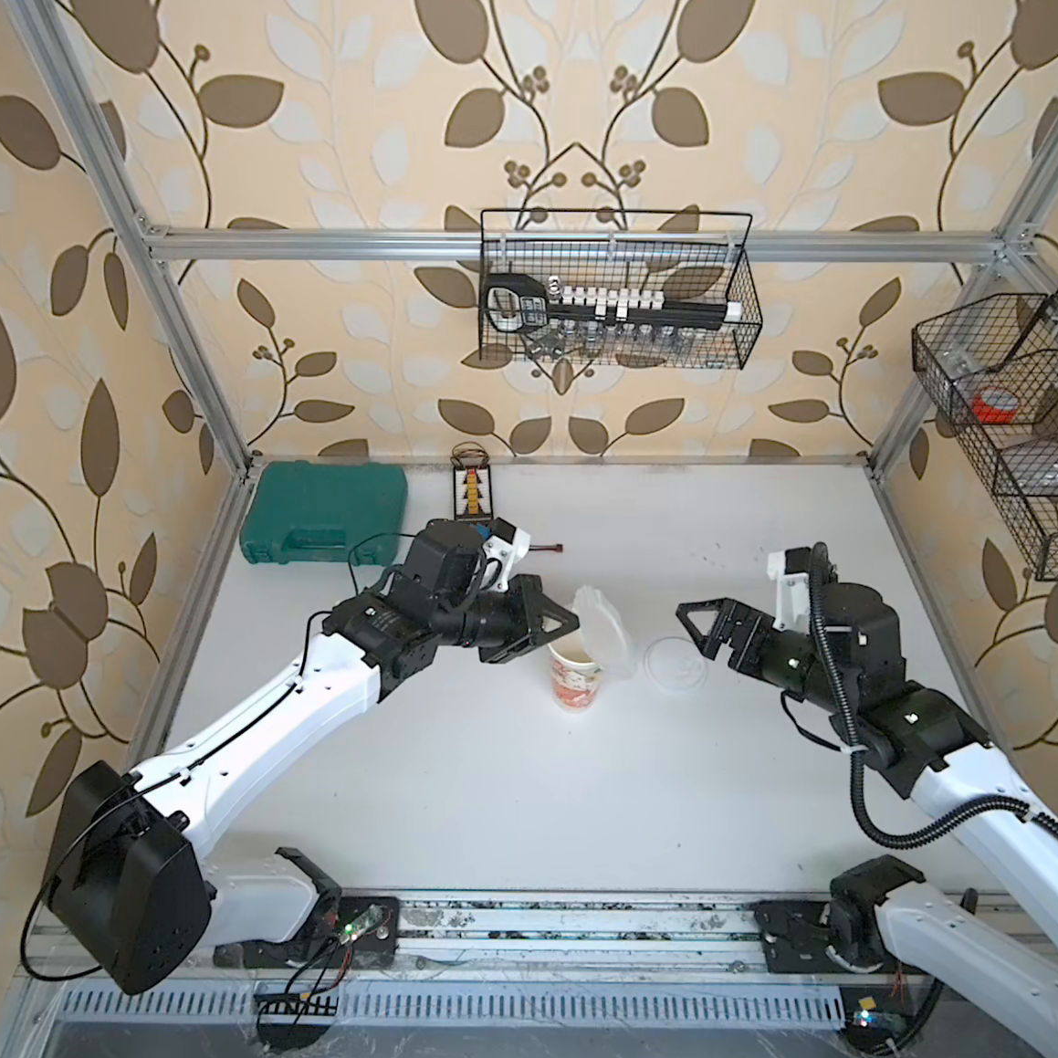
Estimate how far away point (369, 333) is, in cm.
107.5
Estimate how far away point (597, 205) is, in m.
0.915
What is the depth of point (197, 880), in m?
0.424
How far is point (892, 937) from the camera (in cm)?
62.4
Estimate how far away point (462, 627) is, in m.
0.646
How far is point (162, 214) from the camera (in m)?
0.930
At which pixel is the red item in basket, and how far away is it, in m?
(988, 413), 0.832 m
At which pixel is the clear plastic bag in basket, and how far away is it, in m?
(1039, 464), 0.806 m
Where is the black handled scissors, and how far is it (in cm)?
(524, 286), 81.7 cm
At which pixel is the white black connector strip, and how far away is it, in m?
(584, 299), 0.831 m
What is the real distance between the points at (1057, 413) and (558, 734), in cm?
74.3
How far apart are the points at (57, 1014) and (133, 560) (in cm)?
53.8
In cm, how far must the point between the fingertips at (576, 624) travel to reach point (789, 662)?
22.2
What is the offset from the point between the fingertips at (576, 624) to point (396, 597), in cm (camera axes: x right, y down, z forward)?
-17.7, -4.4, -13.3
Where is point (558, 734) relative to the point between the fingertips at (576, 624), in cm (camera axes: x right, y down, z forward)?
-1.1, 17.3, 16.6
